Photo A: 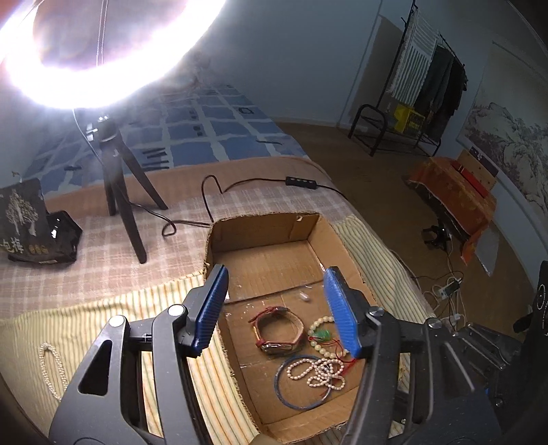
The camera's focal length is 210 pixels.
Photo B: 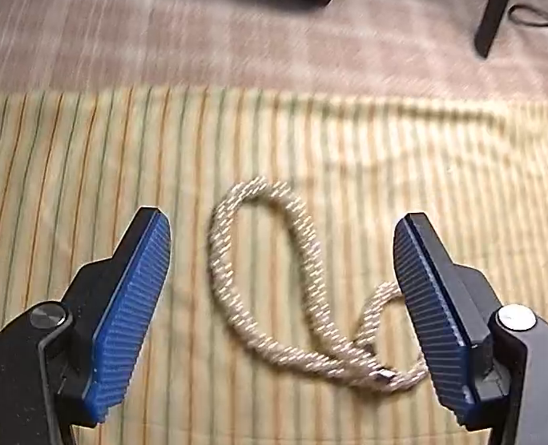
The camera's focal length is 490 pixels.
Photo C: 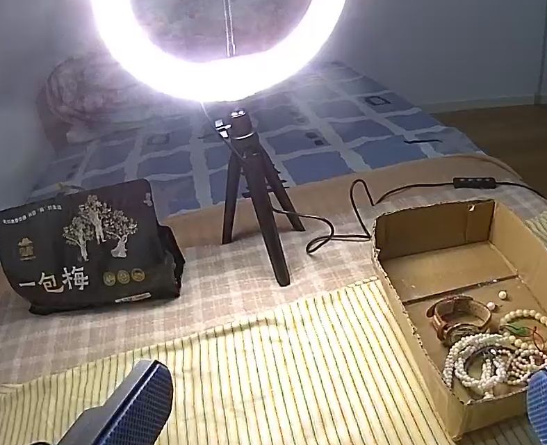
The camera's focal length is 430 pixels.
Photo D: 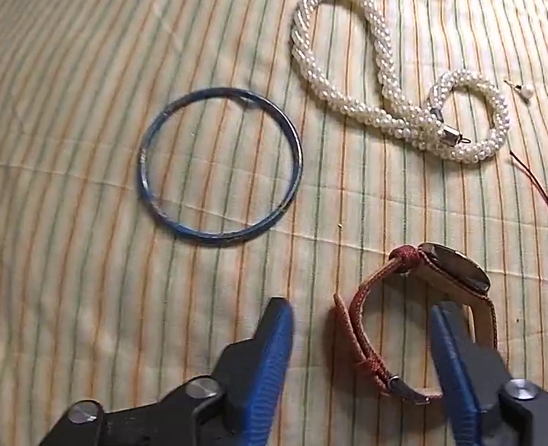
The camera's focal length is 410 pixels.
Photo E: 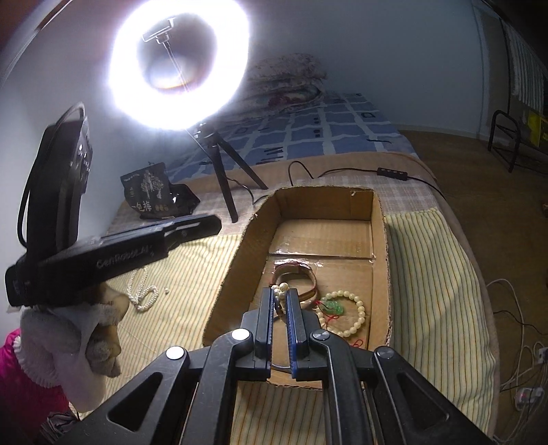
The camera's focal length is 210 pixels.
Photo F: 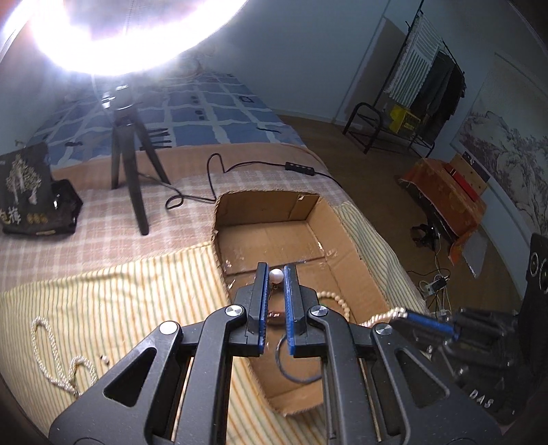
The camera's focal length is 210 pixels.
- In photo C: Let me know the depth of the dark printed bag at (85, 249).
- Roughly 18.8 inches.
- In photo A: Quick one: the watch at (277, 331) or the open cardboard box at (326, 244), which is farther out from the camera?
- The farther one is the open cardboard box.
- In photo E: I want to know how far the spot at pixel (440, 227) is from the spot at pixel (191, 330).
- Roughly 16.3 inches in a straight line.
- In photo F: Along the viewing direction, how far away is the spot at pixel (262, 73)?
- The depth is 53.2 inches.
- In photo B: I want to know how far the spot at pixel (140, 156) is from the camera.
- Roughly 9.1 inches.
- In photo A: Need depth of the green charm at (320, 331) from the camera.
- I'd estimate 9.2 inches.
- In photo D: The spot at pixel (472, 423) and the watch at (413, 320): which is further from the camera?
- That would be the watch at (413, 320).
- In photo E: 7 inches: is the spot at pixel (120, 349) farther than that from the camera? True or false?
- False.
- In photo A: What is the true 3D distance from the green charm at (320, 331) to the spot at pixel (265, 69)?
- Roughly 64.6 inches in a straight line.
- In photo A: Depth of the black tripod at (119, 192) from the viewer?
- Close to 8.5 inches.
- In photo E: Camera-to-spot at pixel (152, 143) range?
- That's 31.0 inches.
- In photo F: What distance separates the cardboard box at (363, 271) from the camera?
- Somewhere near 10.0 inches.
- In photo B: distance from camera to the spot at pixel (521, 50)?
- Approximately 13.5 inches.
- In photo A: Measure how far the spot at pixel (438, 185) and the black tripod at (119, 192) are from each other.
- Straight line: 66.1 inches.
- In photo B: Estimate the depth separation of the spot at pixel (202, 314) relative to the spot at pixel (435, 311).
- The spot at pixel (202, 314) sits 5.0 inches further back.
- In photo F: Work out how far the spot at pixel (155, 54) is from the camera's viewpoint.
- Maybe 5.8 inches.
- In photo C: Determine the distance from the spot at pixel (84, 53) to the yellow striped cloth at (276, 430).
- 42.7 inches
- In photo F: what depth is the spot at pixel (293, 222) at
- 13.7 inches.
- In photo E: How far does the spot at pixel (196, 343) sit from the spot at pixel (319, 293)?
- Roughly 7.2 inches in a straight line.
